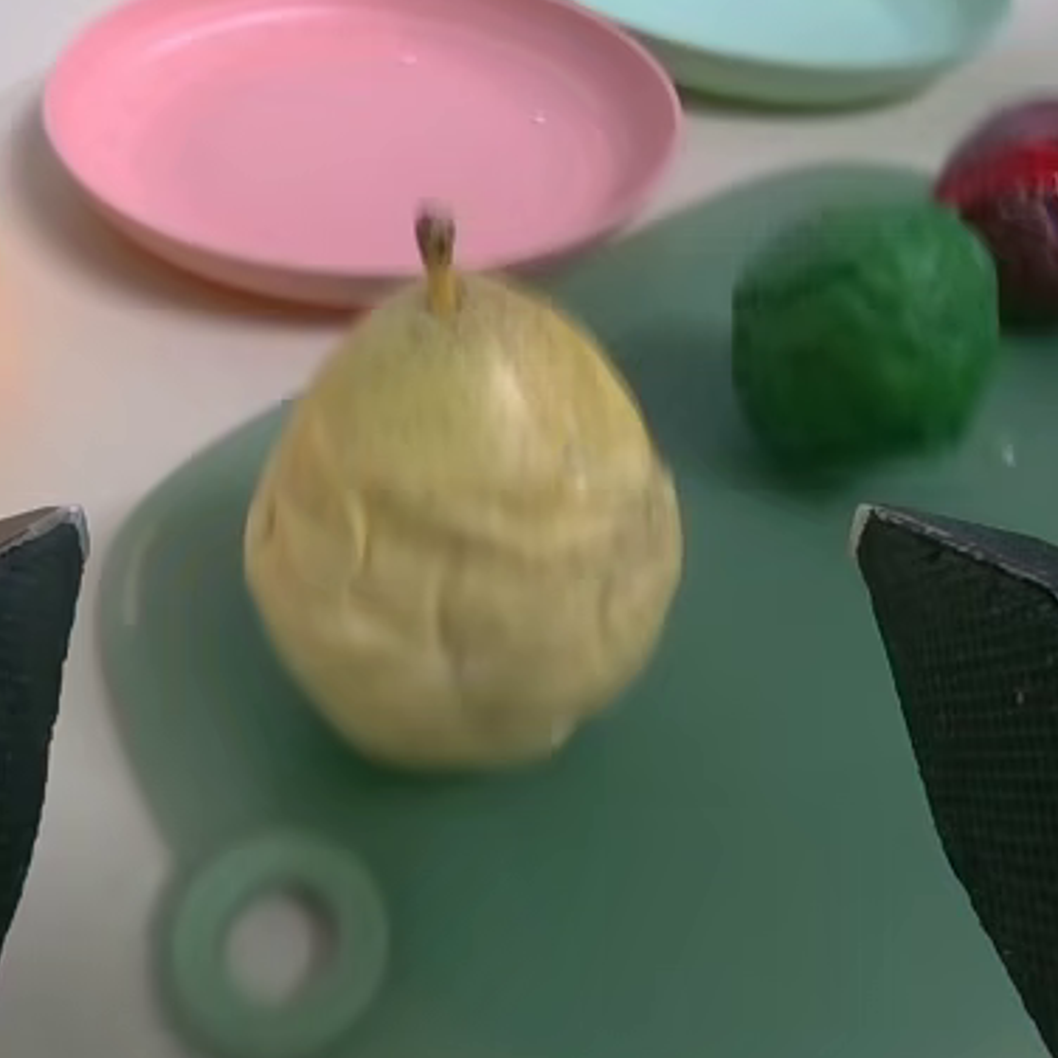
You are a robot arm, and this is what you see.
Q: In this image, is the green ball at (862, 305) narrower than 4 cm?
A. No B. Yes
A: A.
